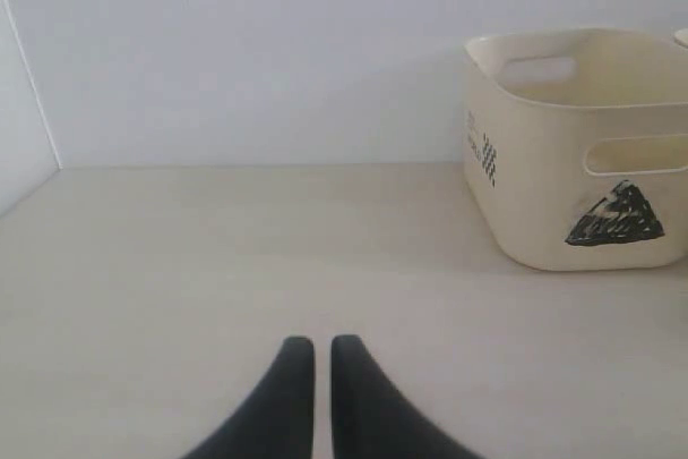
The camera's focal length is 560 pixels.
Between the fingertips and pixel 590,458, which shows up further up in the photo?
In the photo, the fingertips appear further up.
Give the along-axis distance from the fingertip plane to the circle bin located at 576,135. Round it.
Around 11 in to go.
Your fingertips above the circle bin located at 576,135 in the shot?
No.
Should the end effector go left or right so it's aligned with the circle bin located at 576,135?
The circle bin located at 576,135? right.
